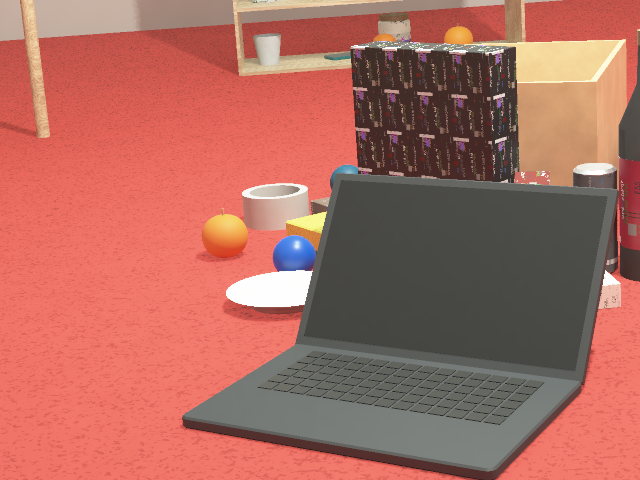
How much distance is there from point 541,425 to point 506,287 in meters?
0.198

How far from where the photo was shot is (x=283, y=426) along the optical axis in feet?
4.198

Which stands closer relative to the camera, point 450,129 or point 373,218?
point 373,218

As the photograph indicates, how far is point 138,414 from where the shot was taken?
1365 millimetres

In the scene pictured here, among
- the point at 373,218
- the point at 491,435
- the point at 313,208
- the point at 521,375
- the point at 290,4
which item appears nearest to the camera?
the point at 491,435

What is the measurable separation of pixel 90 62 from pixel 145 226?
2086 mm

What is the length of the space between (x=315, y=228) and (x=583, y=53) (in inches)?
22.86

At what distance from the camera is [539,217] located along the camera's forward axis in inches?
55.71

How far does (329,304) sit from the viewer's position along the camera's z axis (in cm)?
149.7

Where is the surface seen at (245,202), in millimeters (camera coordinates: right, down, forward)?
(-111, -56, 2043)

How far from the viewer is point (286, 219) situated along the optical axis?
202.6 centimetres

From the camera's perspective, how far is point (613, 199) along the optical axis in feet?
4.542

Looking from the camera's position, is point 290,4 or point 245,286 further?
point 290,4

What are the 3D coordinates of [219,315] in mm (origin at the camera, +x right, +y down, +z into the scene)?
(-121, 91, 1654)

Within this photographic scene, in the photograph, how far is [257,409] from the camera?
132.4cm

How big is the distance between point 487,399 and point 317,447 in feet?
0.580

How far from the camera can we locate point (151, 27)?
15.904 feet

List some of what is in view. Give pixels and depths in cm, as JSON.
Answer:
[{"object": "ball", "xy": [294, 254], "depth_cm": 174.7}, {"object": "laptop", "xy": [433, 325], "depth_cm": 143.0}]
